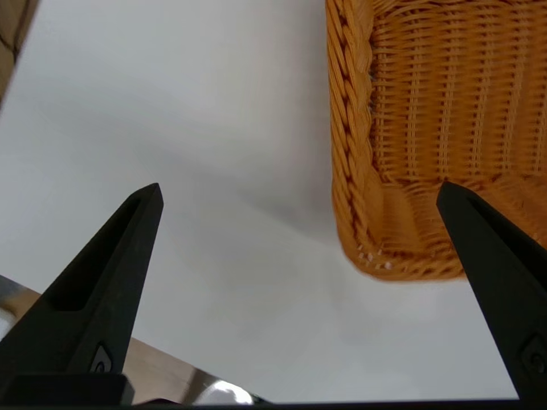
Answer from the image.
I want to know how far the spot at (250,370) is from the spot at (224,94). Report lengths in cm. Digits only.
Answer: 23.1
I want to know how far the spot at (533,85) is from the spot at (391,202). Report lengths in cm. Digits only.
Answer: 12.9
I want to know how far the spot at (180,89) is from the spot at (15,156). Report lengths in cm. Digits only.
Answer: 13.8
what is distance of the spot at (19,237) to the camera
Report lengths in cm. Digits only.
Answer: 29.4
